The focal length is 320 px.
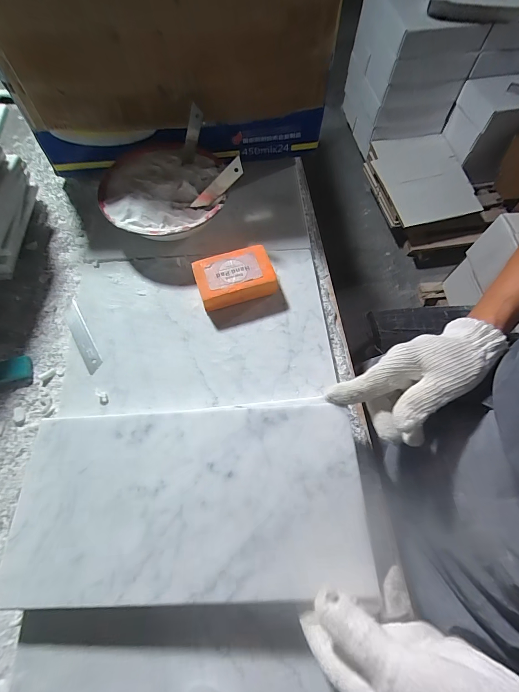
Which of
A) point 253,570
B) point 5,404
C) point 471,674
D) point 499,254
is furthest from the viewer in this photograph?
point 499,254

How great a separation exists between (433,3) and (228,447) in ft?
5.568

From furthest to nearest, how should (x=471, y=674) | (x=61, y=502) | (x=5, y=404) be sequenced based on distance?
(x=5, y=404) > (x=61, y=502) > (x=471, y=674)

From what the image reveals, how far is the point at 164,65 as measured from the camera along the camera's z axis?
15.08 inches

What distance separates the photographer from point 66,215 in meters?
0.485

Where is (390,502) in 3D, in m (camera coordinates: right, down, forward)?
(0.157, 0.186, 0.385)

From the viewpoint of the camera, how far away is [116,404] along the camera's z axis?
1.142 feet

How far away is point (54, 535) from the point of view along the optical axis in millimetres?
276

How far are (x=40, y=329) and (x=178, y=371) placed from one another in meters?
0.192

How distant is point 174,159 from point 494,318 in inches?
16.89

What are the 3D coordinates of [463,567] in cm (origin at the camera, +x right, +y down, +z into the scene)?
(19.0, 20.7, 30.1)

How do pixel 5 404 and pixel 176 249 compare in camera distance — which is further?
pixel 176 249

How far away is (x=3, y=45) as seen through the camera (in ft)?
1.174

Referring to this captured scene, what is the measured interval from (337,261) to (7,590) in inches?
56.86

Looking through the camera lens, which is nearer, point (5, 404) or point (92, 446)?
point (92, 446)

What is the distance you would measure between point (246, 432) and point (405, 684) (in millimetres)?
190

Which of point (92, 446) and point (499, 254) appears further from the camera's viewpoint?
point (499, 254)

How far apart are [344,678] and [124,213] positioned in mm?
480

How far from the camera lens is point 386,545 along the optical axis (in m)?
0.310

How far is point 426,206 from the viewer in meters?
1.418

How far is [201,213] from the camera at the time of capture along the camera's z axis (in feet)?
1.360

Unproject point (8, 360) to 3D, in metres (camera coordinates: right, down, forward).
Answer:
(-0.291, 0.017, 0.374)

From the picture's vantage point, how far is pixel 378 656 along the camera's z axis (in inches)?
7.44
